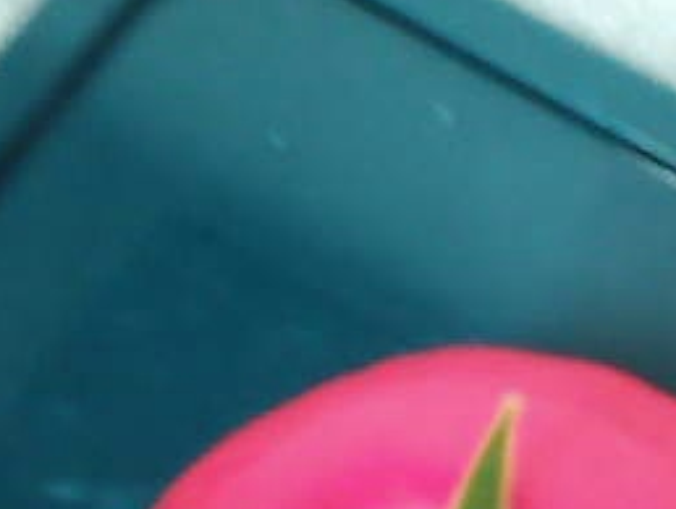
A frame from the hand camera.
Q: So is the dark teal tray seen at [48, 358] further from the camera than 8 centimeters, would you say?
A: Yes
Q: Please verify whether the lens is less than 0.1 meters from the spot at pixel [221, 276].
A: No
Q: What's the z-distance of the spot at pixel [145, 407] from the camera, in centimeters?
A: 17
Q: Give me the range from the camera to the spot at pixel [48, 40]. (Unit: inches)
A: 8
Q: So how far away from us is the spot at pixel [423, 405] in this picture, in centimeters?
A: 10
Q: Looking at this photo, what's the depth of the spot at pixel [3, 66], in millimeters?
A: 191
